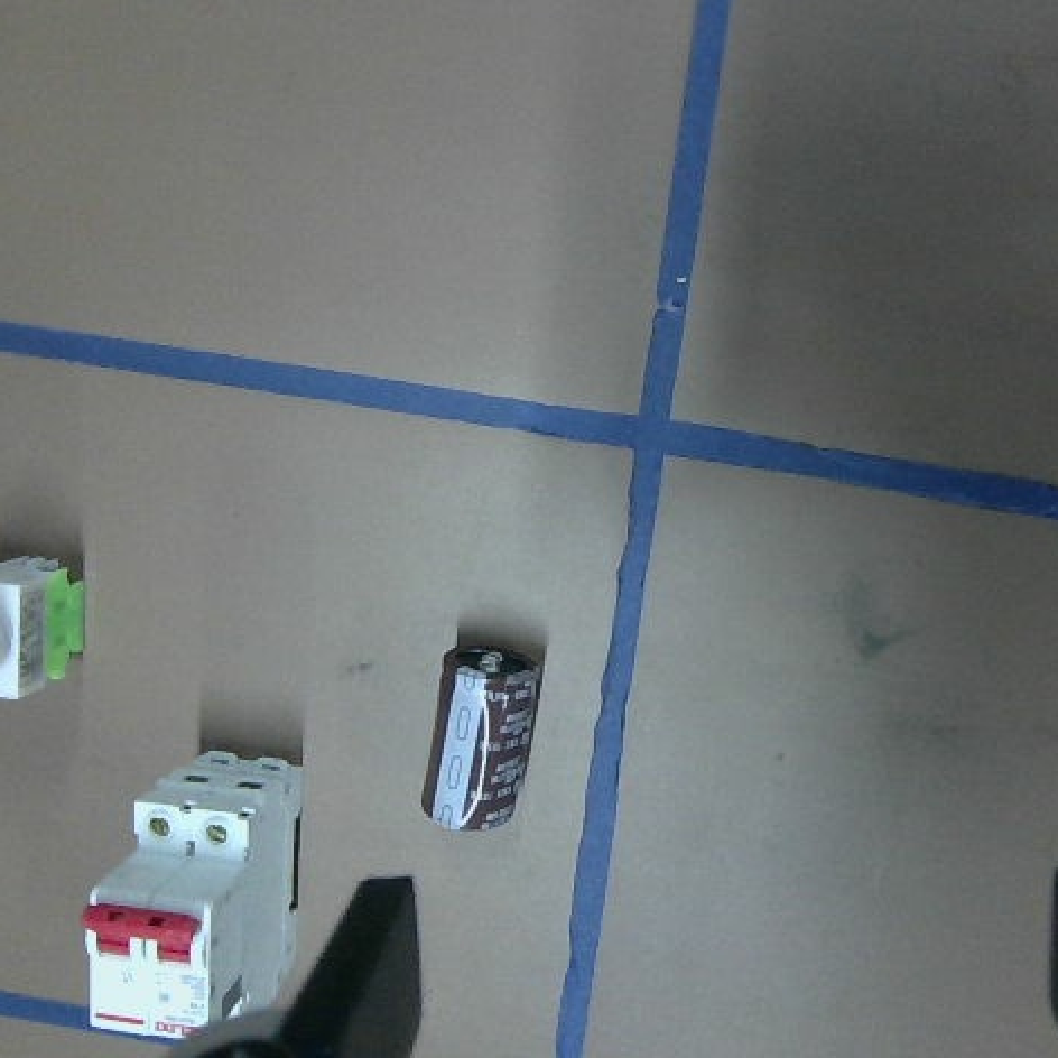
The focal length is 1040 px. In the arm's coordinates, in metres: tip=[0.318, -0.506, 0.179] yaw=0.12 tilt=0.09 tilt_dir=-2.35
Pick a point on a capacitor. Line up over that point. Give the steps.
Capacitor: pixel (483, 740)
Going straight down, the gripper lands at: (720, 614)
Offset right in the picture: about -0.071 m
Offset up in the picture: about -0.033 m
Picture right, in the arm's axes = (cos(yaw), sin(yaw)) = (cos(0.12), sin(0.12)) = (0.993, 0.120)
Picture up, in the arm's axes = (-sin(yaw), cos(yaw)) = (-0.120, 0.993)
Move = offset right * picture right + offset up * picture up = -0.071 * (0.993, 0.120) + (-0.033) * (-0.120, 0.993) = (-0.067, -0.041) m
New position = tip + move = (0.318, -0.506) + (-0.067, -0.041) = (0.251, -0.547) m
Distance to move = sqrt((-0.067)^2 + (-0.041)^2) = 0.079 m
Already lined up (within 0.02 m)? 0.079 >= 0.02, so no
